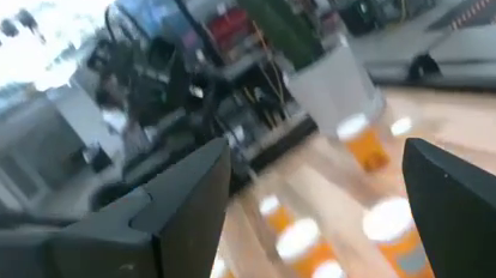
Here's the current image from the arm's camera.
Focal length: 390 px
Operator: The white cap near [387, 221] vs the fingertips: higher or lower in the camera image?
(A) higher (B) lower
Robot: (B) lower
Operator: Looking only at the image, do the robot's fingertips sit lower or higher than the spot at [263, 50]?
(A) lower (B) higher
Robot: (A) lower
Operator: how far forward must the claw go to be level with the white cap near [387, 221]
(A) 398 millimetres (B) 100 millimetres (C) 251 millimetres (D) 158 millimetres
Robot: (D) 158 millimetres
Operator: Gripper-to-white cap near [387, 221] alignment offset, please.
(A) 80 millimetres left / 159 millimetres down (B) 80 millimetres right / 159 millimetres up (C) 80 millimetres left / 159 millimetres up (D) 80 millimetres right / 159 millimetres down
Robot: (D) 80 millimetres right / 159 millimetres down
